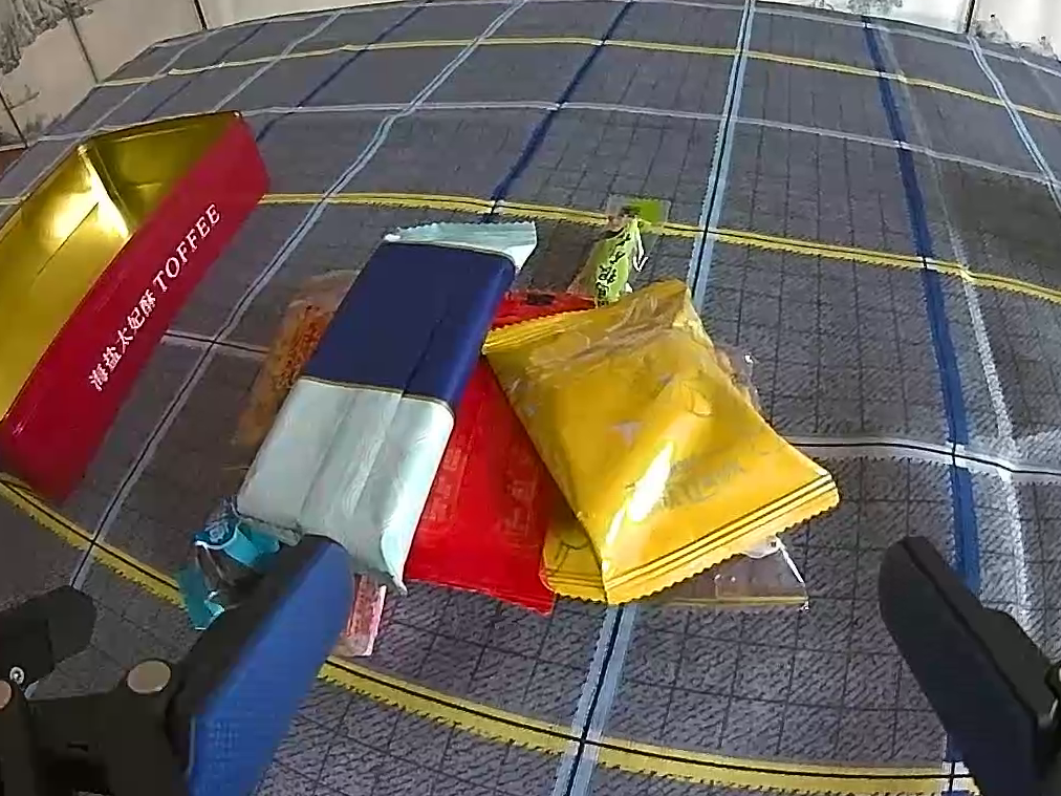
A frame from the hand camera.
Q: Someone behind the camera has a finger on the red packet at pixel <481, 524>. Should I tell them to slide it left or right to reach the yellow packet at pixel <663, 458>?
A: right
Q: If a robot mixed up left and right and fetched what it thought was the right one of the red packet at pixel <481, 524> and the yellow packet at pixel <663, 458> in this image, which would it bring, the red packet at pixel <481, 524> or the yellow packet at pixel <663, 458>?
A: the red packet
